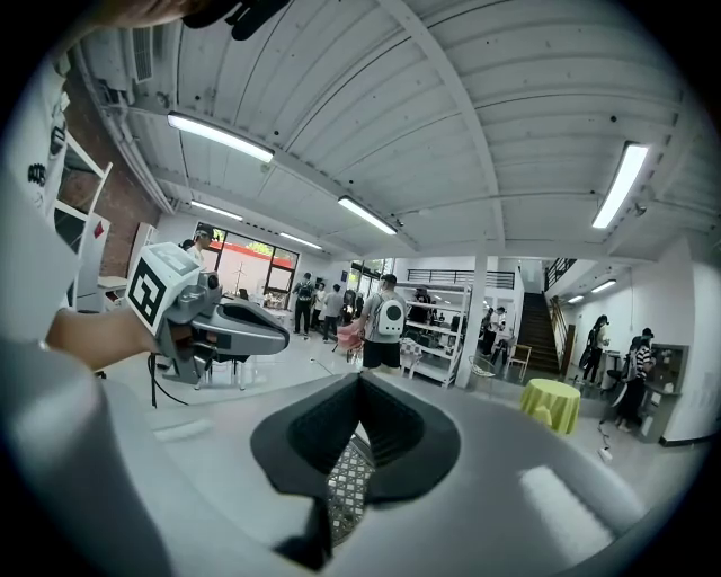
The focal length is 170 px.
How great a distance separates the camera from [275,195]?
2.695 m

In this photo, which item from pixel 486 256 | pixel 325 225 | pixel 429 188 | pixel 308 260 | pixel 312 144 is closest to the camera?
pixel 312 144

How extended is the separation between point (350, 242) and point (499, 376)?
4649 mm

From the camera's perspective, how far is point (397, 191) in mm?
2145

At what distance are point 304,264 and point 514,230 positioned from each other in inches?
194.45

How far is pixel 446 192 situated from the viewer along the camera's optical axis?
6.263ft

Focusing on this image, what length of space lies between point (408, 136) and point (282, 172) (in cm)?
178.2

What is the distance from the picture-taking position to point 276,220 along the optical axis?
3352 millimetres

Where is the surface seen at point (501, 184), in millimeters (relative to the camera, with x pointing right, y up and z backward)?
(1601, 1190, -1431)

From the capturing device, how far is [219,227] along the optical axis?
3.897 meters

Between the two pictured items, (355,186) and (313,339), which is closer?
(355,186)

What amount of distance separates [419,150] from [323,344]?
408.0 cm

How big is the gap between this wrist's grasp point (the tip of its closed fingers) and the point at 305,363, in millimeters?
3058

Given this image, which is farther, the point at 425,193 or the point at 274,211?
the point at 274,211

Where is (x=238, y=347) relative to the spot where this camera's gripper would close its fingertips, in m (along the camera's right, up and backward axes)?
(-0.117, -0.007, -0.039)

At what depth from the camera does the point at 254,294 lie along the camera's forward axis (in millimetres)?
4591

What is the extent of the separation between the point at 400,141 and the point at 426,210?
0.984m

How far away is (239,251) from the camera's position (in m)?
4.384

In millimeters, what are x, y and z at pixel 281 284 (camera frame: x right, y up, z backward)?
(-2491, 125, -5001)

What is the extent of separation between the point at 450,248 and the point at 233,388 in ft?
14.024

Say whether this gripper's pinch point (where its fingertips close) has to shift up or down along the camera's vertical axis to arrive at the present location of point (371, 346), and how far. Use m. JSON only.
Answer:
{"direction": "down", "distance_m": 0.653}

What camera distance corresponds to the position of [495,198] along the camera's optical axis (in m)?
1.473

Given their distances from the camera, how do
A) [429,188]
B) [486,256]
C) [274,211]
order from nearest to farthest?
[429,188] < [486,256] < [274,211]

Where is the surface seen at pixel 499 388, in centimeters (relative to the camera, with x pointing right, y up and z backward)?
(244.9, -176.7, -226.7)

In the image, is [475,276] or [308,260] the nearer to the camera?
[475,276]

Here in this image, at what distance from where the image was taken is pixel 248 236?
435.8cm

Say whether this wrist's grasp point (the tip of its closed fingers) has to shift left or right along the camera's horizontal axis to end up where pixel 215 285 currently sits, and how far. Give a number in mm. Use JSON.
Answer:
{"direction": "left", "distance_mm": 182}
